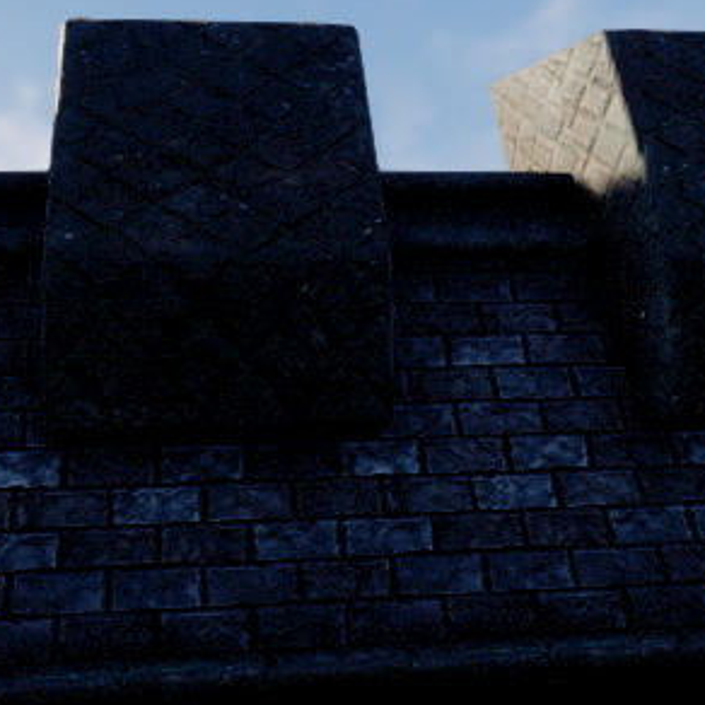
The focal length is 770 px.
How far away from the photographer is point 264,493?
3299mm

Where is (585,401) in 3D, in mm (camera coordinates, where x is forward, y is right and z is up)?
(3728, 1008, -182)

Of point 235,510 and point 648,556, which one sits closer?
point 235,510

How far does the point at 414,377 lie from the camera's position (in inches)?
141

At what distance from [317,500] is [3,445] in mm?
1299

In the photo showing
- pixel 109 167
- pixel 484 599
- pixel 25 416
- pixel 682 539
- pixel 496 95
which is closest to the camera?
pixel 109 167

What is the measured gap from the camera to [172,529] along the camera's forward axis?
10.4 ft

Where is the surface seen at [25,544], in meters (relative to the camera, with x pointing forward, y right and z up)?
(3.04, -1.28, -0.73)

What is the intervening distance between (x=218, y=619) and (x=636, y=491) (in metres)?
1.83

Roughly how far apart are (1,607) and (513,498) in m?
2.08

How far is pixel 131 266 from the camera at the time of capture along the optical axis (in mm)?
2896

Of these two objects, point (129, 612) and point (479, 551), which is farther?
point (479, 551)

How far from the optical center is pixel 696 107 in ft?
12.0

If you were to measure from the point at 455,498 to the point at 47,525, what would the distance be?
5.44 feet

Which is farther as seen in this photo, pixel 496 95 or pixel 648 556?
pixel 496 95

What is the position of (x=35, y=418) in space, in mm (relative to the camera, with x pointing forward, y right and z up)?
(3153, -1317, -271)

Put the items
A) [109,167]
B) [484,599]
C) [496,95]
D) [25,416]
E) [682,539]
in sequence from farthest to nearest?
[496,95] > [682,539] > [484,599] > [25,416] > [109,167]

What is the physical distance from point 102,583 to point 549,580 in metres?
1.77

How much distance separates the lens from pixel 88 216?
288 cm

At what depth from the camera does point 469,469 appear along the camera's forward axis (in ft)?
11.6

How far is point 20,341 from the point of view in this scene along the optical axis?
3214mm

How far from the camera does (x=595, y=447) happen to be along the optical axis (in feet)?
12.1

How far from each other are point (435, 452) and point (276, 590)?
2.84 ft
